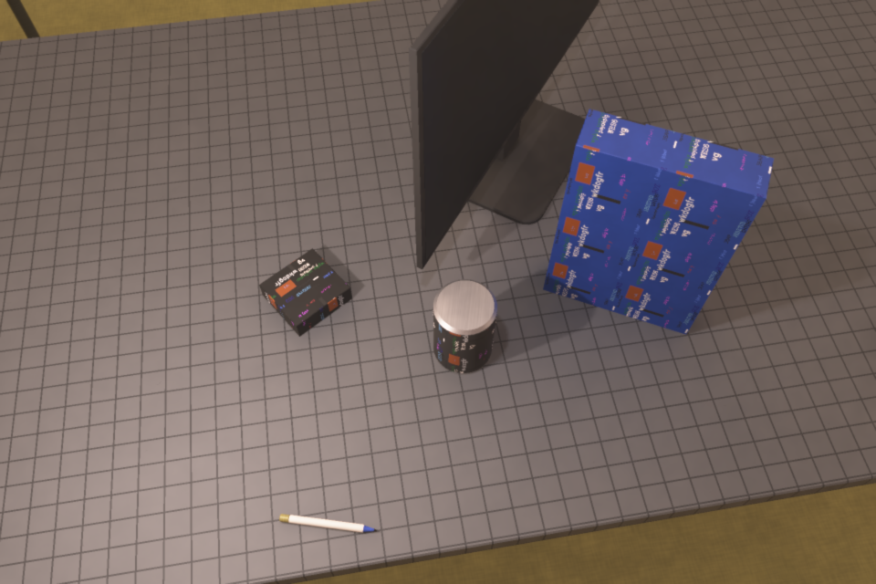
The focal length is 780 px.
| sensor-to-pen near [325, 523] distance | 87.2cm |
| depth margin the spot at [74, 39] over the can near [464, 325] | 39.5cm |
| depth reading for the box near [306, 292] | 100.1cm |
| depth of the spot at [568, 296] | 102.7cm |
